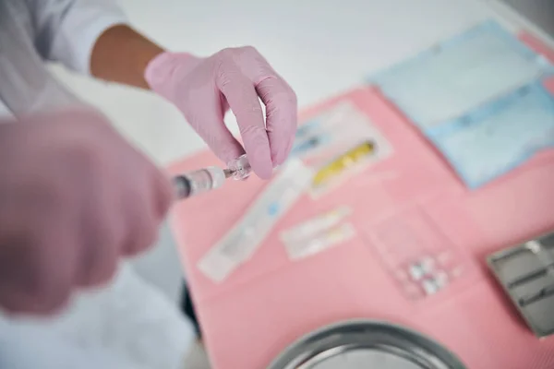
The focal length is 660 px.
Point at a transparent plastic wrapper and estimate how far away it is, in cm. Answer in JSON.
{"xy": [257, 221], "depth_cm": 81.6}
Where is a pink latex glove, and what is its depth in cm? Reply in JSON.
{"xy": [235, 93], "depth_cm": 66.8}
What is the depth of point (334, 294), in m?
0.736
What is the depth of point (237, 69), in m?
0.686
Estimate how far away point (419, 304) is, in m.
0.713
